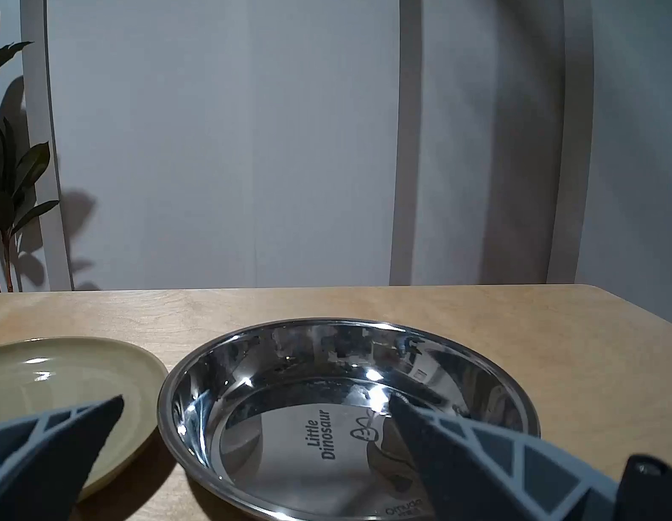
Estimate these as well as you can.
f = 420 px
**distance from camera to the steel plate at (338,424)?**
approximately 25.0 centimetres

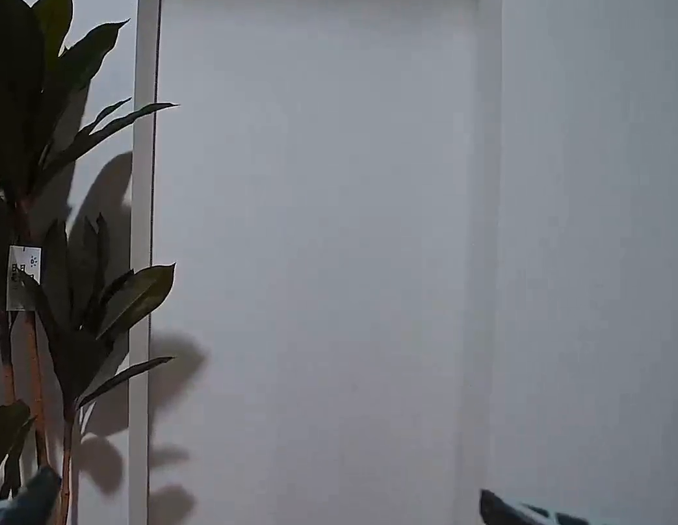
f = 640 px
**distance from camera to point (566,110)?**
approximately 141.9 centimetres

